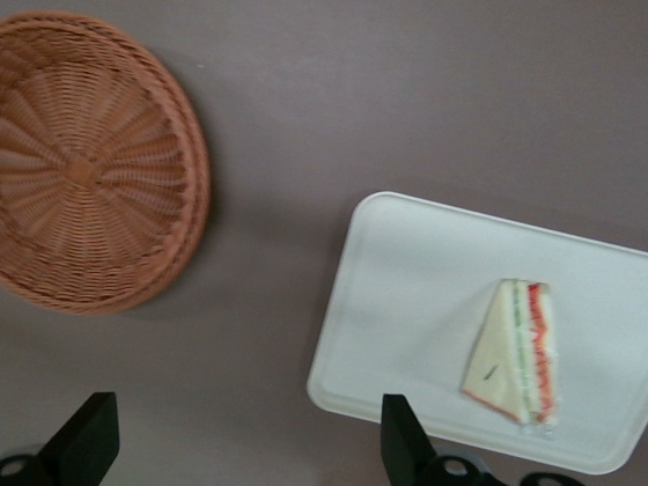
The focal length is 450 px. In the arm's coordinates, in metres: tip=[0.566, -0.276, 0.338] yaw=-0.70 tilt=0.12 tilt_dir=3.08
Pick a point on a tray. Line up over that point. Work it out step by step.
Tray: at (424, 263)
Going straight down, the gripper lands at: (304, 229)
Error right in the image ≈ 0.130 m
Error up in the image ≈ -0.036 m
Image right, in the arm's axes = (cos(yaw), sin(yaw)) = (cos(-0.70), sin(-0.70)) = (0.765, -0.644)
Image up, in the arm's axes = (-sin(yaw), cos(yaw)) = (0.644, 0.765)
Move = error right × image right + error up × image up = 0.130 × (0.765, -0.644) + (-0.036) × (0.644, 0.765) = (0.076, -0.111) m
New position = tip + move = (0.566, -0.276) + (0.076, -0.111) = (0.642, -0.387) m
Length of the move = √(0.076² + (-0.111)²) = 0.135 m
Lined up before the move (within 0.02 m)? 0.135 ≥ 0.02, so no
